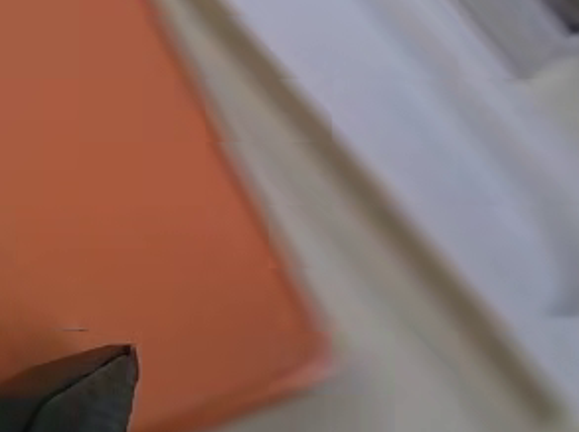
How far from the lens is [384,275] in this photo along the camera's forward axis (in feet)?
0.591

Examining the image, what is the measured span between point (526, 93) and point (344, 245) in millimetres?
122

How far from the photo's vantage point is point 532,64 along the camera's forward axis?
280 mm

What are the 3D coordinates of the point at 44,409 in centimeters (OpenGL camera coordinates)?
(-2.3, -1.8, -7.3)

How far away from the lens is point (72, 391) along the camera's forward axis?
3.17 inches

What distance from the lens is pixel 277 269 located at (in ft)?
0.497

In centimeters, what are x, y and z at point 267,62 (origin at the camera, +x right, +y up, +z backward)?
(-0.5, 3.8, -20.1)

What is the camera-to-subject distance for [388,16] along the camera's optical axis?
0.249 metres

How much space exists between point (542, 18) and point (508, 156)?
0.091 m

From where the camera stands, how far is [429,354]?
174 millimetres

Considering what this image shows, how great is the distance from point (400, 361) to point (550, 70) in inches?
6.35

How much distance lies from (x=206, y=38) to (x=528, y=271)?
10.4 centimetres

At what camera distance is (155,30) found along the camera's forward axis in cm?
16.8

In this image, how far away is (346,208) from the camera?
0.186 meters

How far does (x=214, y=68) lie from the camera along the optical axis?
0.189 meters

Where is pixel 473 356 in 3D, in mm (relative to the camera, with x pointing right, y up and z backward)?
(43, -33, -180)

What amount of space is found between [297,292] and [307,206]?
33 millimetres
